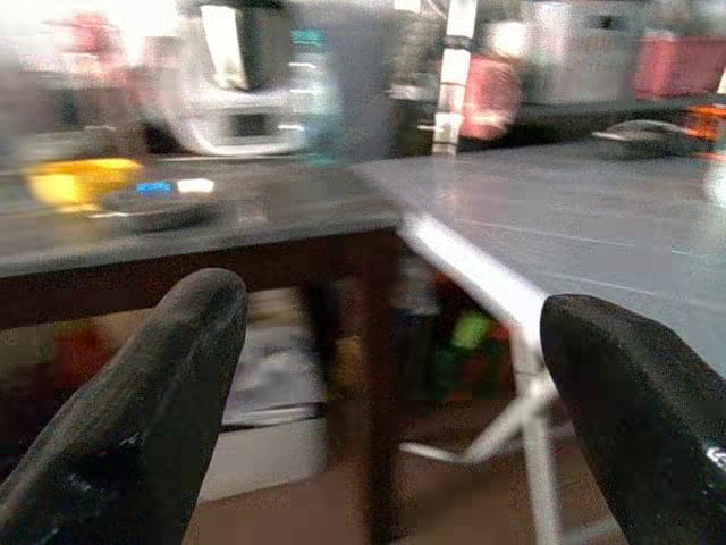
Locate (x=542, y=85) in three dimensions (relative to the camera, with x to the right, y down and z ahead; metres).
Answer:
(0.376, -0.394, 0.980)

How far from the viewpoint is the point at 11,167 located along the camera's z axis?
881 millimetres

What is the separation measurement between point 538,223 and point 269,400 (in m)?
0.68

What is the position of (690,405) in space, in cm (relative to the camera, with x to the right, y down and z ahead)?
(4.4, 1.9, 6.2)

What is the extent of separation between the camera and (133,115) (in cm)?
103.8

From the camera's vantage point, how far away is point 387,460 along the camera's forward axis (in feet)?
2.77

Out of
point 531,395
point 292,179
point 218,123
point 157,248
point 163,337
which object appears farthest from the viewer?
point 218,123

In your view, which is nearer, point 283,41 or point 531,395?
point 531,395

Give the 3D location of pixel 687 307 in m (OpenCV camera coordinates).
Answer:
(0.251, 0.029, 0.358)

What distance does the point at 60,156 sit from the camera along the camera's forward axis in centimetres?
82.4

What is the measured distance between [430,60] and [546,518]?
3.152 feet

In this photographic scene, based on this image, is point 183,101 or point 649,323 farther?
point 183,101

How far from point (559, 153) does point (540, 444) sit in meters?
0.56

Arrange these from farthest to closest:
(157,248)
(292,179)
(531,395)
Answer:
1. (292,179)
2. (531,395)
3. (157,248)

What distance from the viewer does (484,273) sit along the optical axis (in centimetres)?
48.3

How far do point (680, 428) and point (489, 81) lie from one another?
2.986 ft

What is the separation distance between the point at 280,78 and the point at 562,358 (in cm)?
97.7

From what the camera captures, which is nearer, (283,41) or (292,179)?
(292,179)

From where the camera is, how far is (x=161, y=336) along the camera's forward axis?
0.07m

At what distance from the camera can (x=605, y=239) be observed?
49.6cm

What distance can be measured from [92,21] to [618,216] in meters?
0.97

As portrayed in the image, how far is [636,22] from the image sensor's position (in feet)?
3.14

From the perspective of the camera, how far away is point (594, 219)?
55.6 cm
